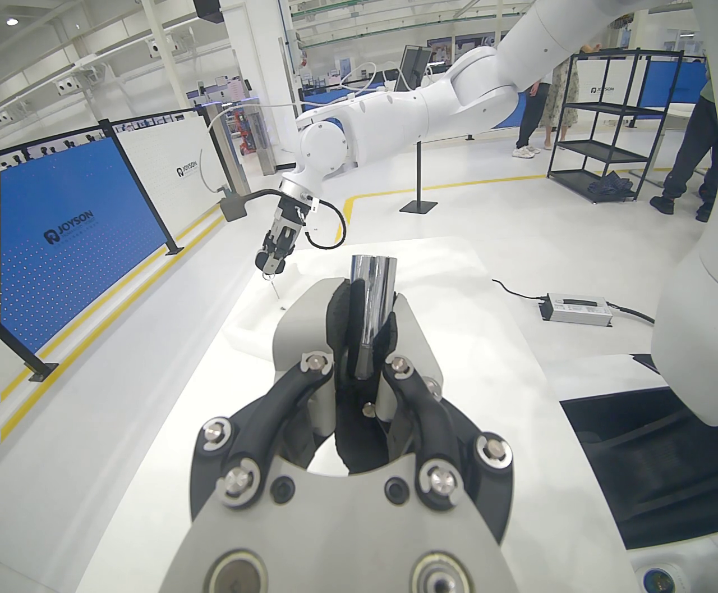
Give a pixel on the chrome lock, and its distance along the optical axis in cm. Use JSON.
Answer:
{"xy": [370, 303], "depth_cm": 11.5}

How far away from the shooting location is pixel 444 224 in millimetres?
2262

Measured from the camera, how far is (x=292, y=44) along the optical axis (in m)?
4.056

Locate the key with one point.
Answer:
[272, 282]

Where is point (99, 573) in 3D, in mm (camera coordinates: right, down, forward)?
(-285, 316, 266)

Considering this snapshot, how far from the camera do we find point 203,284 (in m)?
2.068

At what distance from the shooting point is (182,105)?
4437mm

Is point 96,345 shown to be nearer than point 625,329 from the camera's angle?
No

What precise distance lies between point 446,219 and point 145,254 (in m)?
2.715

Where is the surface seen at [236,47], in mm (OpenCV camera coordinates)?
(-1651, -3911, 3882)

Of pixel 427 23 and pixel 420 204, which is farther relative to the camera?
pixel 427 23

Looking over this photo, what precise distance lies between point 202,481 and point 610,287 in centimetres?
197.8

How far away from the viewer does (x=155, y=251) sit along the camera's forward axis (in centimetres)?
259.1

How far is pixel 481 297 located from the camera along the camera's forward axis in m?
0.542

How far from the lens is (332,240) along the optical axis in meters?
2.312

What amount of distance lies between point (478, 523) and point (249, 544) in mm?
47

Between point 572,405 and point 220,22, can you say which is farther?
point 220,22

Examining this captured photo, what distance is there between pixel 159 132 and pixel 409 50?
237.3 cm

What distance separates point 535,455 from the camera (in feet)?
1.018
